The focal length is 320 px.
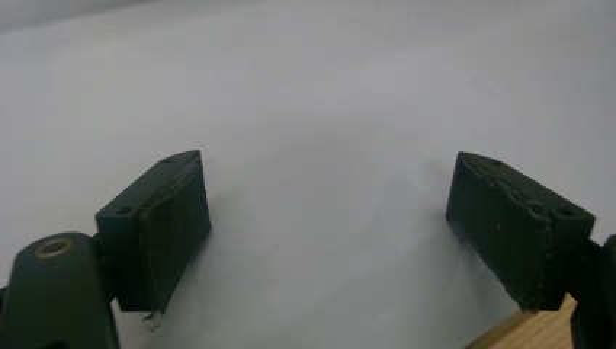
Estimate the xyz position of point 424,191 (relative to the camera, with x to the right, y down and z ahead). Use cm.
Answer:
(4.2, 0.6, 11.3)

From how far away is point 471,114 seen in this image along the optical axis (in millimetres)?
135

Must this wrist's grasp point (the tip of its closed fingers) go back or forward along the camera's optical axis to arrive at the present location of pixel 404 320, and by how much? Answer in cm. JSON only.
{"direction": "back", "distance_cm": 2.3}

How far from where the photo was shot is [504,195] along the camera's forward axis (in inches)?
2.80

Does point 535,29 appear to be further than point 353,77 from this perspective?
Yes

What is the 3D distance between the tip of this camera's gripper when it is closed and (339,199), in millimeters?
7

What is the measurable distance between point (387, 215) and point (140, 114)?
107 millimetres

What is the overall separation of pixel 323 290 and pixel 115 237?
57 millimetres

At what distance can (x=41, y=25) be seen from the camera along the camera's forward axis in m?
0.164

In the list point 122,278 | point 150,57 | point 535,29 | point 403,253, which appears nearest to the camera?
point 122,278

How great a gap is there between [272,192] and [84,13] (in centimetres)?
15.6

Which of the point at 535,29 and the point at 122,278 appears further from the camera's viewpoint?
the point at 535,29

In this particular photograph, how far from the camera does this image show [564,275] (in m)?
0.063

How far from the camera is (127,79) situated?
0.467 ft

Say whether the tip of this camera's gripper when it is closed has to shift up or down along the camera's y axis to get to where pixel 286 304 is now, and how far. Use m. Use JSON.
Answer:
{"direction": "down", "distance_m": 0.035}

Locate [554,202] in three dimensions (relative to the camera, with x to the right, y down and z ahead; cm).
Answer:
(5.2, 0.6, 6.6)

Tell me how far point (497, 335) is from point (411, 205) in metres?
0.044

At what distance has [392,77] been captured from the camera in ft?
0.480

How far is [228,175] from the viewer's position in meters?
0.115

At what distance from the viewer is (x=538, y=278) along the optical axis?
0.208ft

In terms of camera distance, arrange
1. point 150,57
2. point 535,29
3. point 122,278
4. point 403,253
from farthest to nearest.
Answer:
point 535,29 → point 150,57 → point 403,253 → point 122,278

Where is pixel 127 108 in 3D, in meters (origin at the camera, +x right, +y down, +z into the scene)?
(-0.076, -0.028, 0.132)

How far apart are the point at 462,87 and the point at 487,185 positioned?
0.275ft

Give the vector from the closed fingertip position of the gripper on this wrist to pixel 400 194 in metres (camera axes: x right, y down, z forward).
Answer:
(0.023, 0.005, 0.000)

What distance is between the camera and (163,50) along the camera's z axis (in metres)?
0.155

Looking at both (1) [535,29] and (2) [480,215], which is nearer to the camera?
(2) [480,215]

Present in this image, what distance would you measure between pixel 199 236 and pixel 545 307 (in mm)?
88
